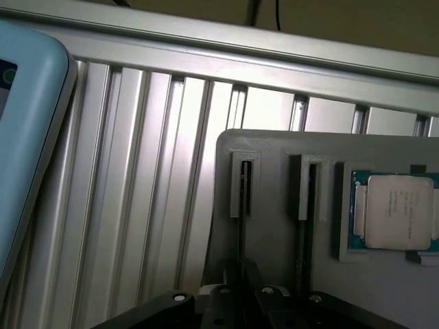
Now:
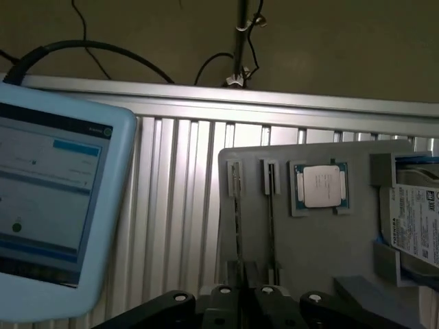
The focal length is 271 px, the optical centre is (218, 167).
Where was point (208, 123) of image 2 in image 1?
[201, 82]
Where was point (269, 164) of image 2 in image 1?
[311, 165]
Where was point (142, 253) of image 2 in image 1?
[68, 299]
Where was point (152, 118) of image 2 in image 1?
[106, 67]
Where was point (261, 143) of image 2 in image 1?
[290, 125]
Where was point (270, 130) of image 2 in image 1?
[307, 104]
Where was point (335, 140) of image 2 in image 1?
[417, 130]
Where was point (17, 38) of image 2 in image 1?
out of view
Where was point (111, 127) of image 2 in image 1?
[15, 67]
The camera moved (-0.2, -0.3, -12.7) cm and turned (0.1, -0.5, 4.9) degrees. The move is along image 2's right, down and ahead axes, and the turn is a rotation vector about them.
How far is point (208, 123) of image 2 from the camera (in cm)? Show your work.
Match in image 1: (201, 82)
Lens distortion: small
Without the rotation = (201, 82) rotated by (-0.1, 0.5, -4.9) degrees = (196, 84)
Shift in y = 84 - 123 = -39 px
Pixels from centre = 84 - 167 = -83 px
Depth = (focal length * move down - pixels from centre * move ahead) / shift = (271 * (-0.3) - (-83) * (-12.7)) / (-39) = (-81.3 - 1054.1) / (-39) = -1135.4 / (-39) = 29.1 cm
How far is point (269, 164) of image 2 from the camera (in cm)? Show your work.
Match in image 1: (311, 165)
Lens distortion: small
Without the rotation = (311, 165) rotated by (-0.1, 0.5, -4.9) degrees = (313, 157)
Shift in x = 313 - 269 = 44 px
Pixels from centre = 313 - 218 = 95 px
Depth = (focal length * move right - pixels from centre * move ahead) / shift = (271 * (-0.2) - 95 * (-12.7)) / 44 = (-54.2 - (-1206.5)) / 44 = 1152.3 / 44 = 26.2 cm
